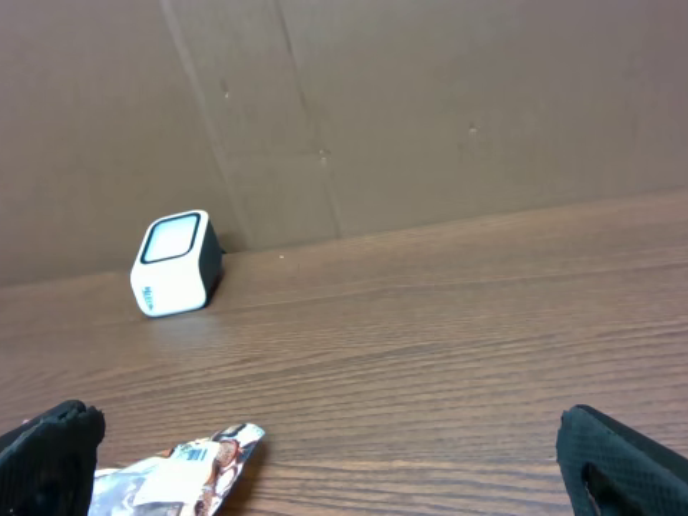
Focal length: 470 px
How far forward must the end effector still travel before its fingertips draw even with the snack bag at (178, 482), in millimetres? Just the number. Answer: 131
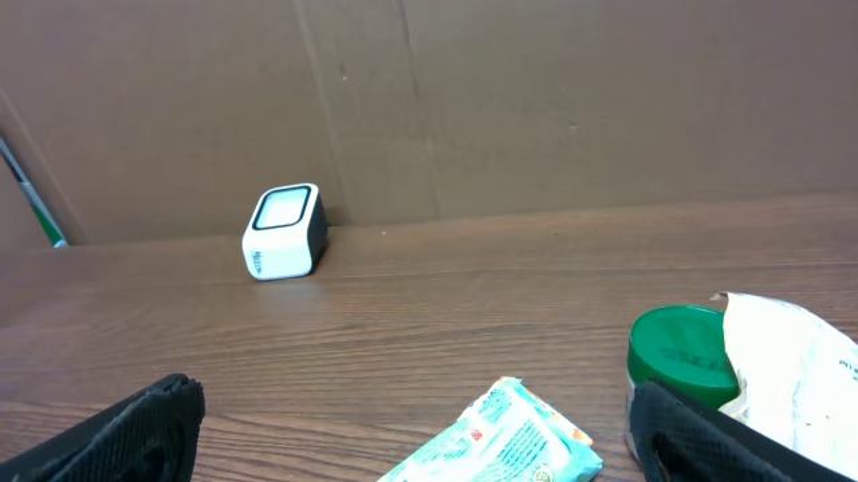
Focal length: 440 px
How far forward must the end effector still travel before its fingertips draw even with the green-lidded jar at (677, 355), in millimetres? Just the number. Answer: 108
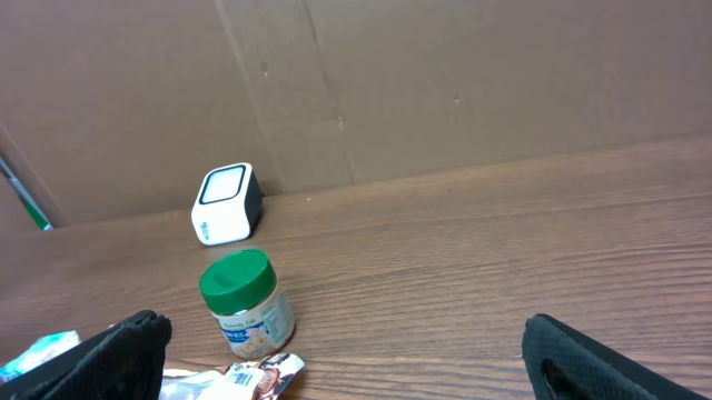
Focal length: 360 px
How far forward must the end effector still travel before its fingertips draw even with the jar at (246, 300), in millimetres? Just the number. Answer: 172
